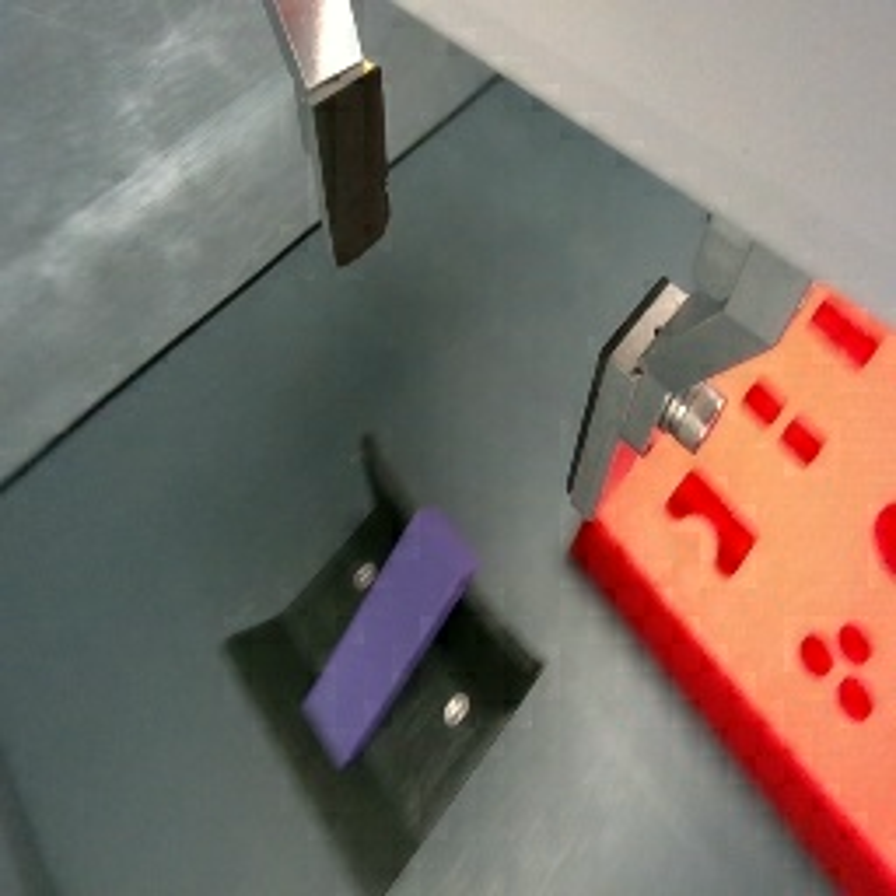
To grasp the matt purple-violet rectangular block at pixel 432,568, the gripper must open about 3.5 centimeters.
The range from the camera to the matt purple-violet rectangular block at pixel 432,568 is 24.9 centimeters.
